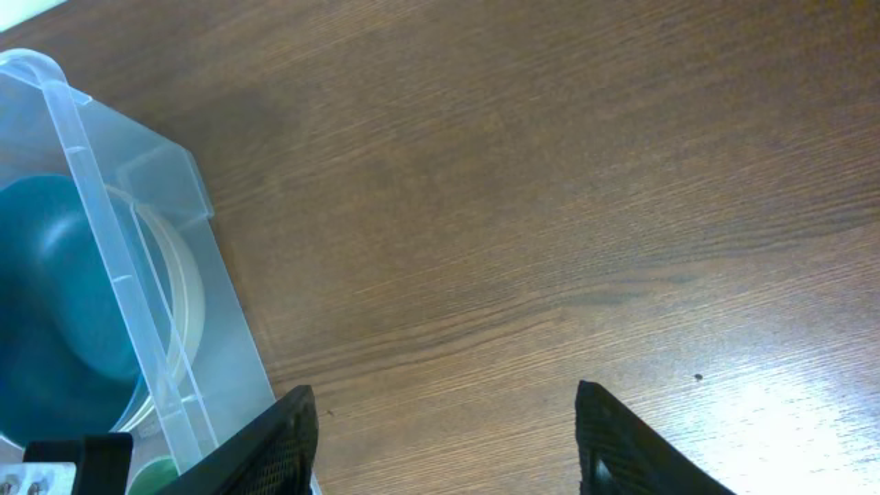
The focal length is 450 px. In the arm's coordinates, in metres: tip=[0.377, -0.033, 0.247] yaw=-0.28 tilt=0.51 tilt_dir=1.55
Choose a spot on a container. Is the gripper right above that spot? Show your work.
Container: at (69, 138)
Going straight down, the gripper lands at: (485, 312)
Gap right in the picture ≈ -0.236 m
Gap up in the picture ≈ 0.107 m
Picture right, in the arm's axes = (cos(yaw), sin(yaw)) = (cos(-0.28), sin(-0.28)) = (0.961, -0.276)
Picture up, in the arm's axes = (-sin(yaw), cos(yaw)) = (0.276, 0.961)
Move = gap right × picture right + gap up × picture up = -0.236 × (0.961, -0.276) + 0.107 × (0.276, 0.961) = (-0.197, 0.168) m
Target = tip + move = (0.377, -0.033) + (-0.197, 0.168) = (0.180, 0.135) m
Length of the move = √((-0.197)² + 0.168²) = 0.259 m
Lined up (within 0.02 m)? 0.259 ≥ 0.02, so no
